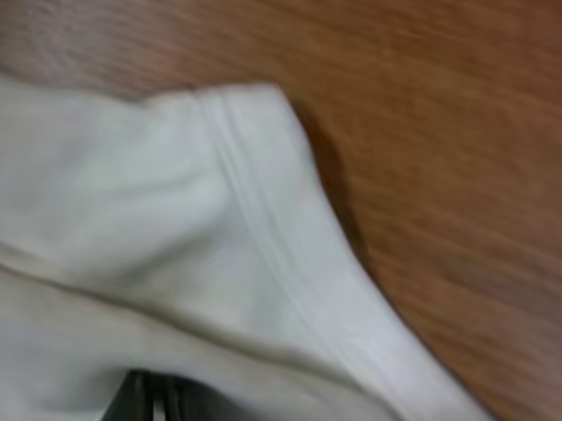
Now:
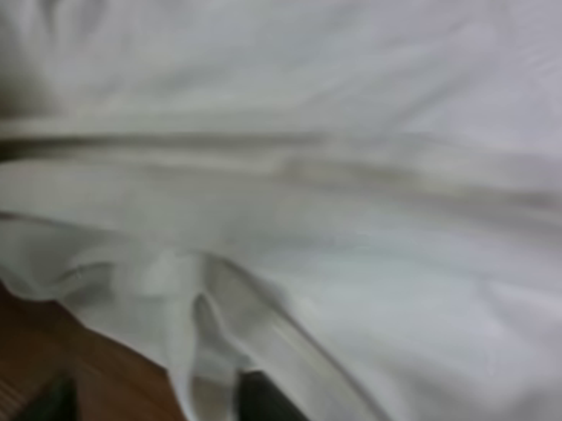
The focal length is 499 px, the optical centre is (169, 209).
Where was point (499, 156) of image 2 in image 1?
[374, 396]
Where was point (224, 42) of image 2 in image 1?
[57, 226]
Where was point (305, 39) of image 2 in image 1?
[153, 236]
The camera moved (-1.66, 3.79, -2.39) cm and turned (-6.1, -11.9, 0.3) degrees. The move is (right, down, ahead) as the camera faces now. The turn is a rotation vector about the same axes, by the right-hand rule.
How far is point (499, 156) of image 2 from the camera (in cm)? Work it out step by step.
Same point in image 1: (374, 396)
Lens distortion: small
With the camera's turn undone = (374, 396) rotated by (6.1, 11.9, -0.3) degrees = (499, 354)
Parallax in y = 354 - 156 = 198 px
Pixels from centre = 354 - 209 = 145 px
Depth = (focal length × move down - pixels from centre × move ahead) / parallax = (499 × 3.79 - 145 × (-2.39)) / 198 = (1891.21 - (-346.55)) / 198 = 2237.76 / 198 = 11.3 cm
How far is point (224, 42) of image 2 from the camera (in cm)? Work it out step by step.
Same point in image 1: (57, 226)
Lens distortion: small
With the camera's turn undone = (57, 226) rotated by (6.1, 11.9, -0.3) degrees = (162, 173)
Parallax in y = 173 - 42 = 131 px
Pixels from centre = 173 - 209 = -36 px
Depth = (focal length × move down - pixels from centre × move ahead) / parallax = (499 × 3.79 - (-36) × (-2.39)) / 131 = (1891.21 - 86.04) / 131 = 1805.17 / 131 = 13.8 cm
